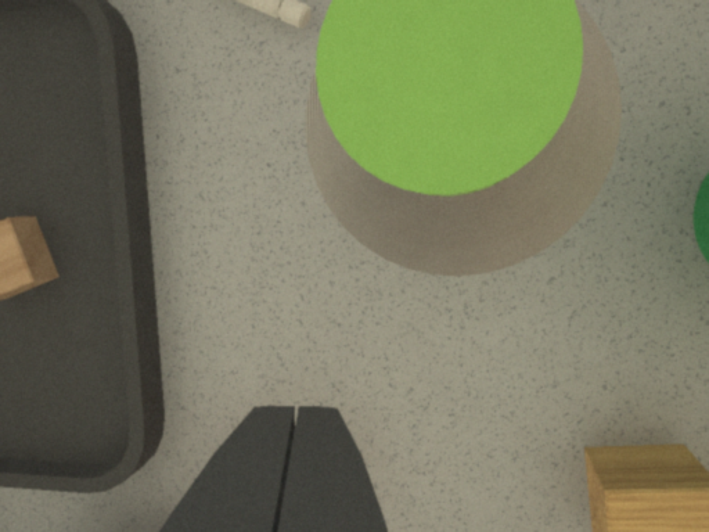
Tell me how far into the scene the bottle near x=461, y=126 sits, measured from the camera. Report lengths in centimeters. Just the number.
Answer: 6.4
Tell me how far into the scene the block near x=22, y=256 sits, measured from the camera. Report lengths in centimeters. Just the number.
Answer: 24.0
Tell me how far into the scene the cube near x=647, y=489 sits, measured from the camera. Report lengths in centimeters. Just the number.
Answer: 18.3
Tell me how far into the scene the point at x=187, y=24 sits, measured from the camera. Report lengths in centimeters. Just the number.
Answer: 23.4
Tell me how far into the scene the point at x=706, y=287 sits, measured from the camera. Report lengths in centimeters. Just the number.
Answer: 20.5
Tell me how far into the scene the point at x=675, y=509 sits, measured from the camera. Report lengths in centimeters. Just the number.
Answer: 18.1
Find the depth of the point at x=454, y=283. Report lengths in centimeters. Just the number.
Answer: 22.3
